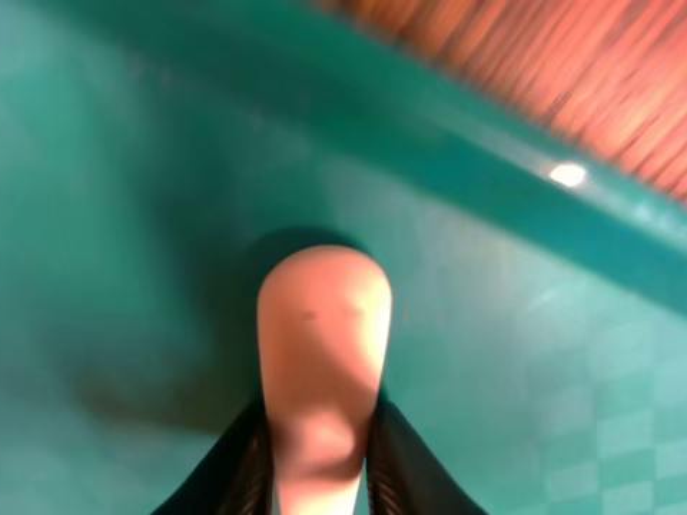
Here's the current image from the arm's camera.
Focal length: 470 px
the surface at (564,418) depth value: 10.5 centimeters
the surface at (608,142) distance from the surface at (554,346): 4.0 centimeters
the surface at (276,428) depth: 8.6 centimeters
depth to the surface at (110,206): 7.4 centimeters
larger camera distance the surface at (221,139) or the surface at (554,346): the surface at (554,346)
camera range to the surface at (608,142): 7.7 centimeters
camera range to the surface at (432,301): 8.7 centimeters
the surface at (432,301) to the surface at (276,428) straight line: 3.7 centimeters
